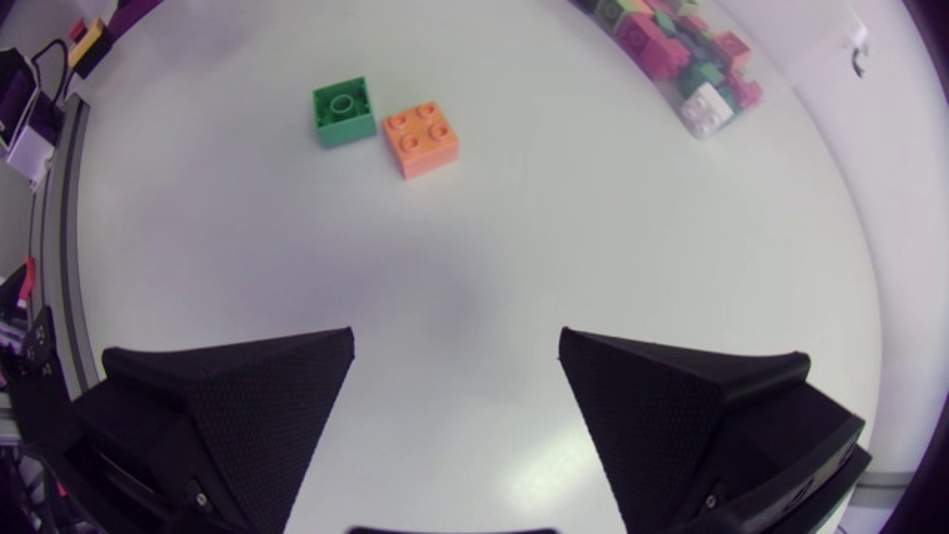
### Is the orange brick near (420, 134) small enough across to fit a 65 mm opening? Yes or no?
yes

